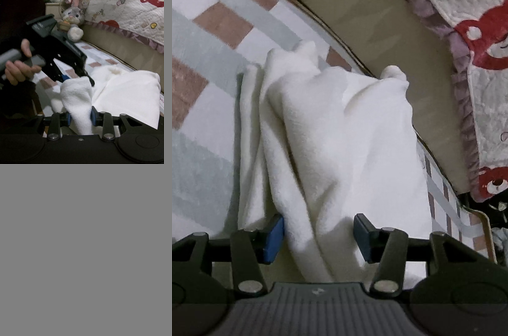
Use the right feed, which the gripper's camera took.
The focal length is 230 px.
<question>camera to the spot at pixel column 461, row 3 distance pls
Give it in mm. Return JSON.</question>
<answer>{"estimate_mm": 346}</answer>
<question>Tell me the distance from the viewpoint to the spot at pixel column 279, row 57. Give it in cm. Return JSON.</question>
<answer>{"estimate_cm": 19.3}</answer>
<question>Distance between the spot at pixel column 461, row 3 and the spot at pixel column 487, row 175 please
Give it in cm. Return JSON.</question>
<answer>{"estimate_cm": 66.9}</answer>
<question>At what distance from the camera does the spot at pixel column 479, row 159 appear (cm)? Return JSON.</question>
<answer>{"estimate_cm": 72.8}</answer>
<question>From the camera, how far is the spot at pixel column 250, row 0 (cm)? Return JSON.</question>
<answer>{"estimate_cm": 27.5}</answer>
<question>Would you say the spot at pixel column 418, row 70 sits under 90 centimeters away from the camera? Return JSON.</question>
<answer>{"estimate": true}</answer>
